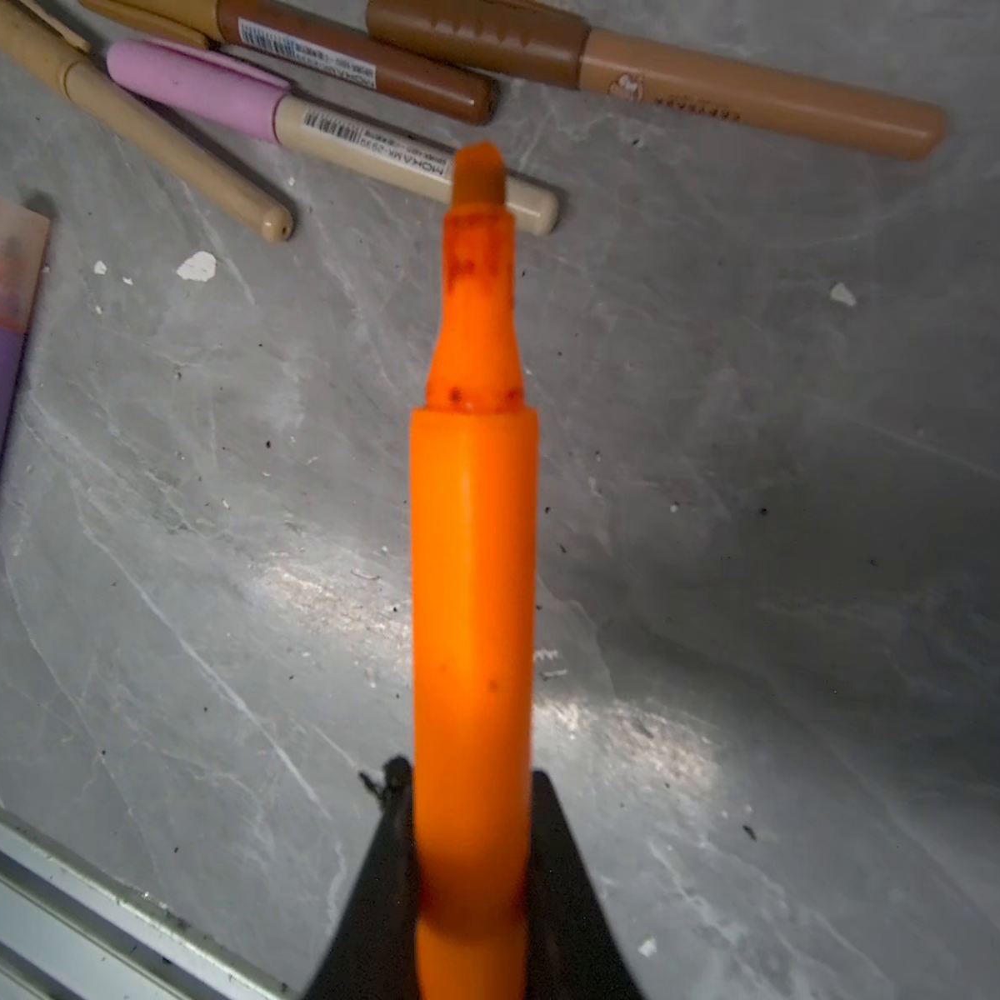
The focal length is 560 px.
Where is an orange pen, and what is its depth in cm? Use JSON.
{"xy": [477, 435], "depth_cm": 6.5}
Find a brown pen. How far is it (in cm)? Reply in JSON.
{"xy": [527, 39], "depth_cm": 13.6}
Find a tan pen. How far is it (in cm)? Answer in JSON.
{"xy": [122, 119], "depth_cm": 16.4}
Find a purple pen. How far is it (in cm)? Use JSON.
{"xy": [16, 231], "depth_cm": 17.5}
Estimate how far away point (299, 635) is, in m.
0.169
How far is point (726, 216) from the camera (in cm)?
13.8
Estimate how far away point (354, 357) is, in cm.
16.1
